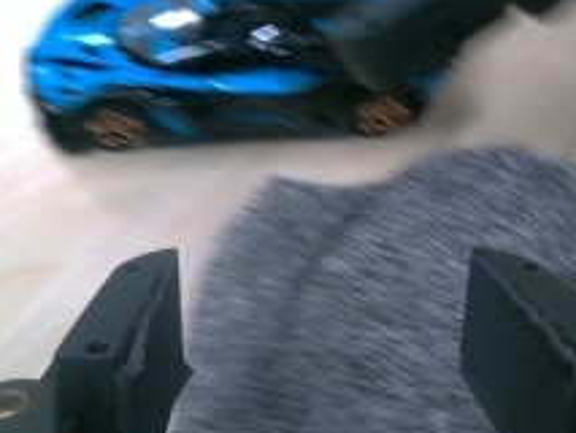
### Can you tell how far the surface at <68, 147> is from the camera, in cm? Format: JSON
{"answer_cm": 19.8}

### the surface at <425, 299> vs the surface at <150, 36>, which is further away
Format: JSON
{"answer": "surface at <150, 36>"}

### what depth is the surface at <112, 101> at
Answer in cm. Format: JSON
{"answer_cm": 18.6}

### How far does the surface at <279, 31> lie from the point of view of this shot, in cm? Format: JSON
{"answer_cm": 19.4}

